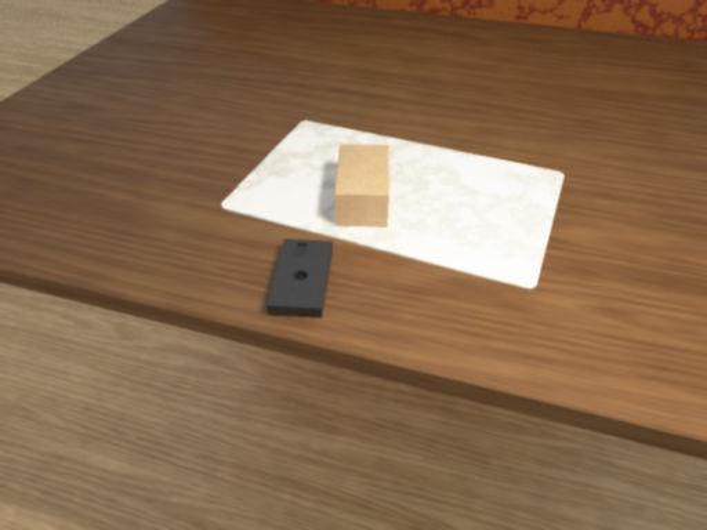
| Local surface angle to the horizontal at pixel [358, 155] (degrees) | 0 |
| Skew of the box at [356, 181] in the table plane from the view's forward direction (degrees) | 2 |
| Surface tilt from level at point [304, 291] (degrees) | 0 |
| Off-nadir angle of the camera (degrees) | 48 |
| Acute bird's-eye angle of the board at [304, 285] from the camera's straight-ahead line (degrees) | 5 |
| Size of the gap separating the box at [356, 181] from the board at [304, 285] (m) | 0.04 |
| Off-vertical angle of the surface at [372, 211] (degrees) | 0 |
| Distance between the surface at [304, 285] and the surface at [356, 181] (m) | 0.14 |
